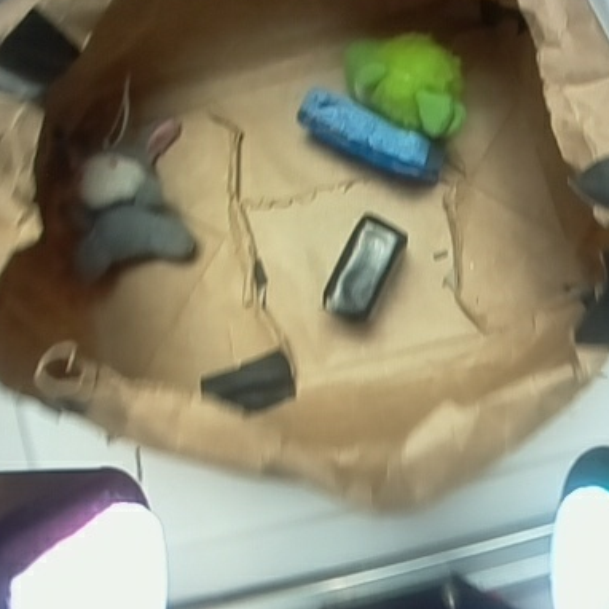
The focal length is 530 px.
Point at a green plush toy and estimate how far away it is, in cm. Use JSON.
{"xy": [405, 77], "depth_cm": 22.7}
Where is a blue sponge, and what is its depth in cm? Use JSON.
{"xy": [345, 125], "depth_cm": 25.2}
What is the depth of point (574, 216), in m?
0.259
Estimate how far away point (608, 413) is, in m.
0.261
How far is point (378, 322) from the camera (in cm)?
27.1
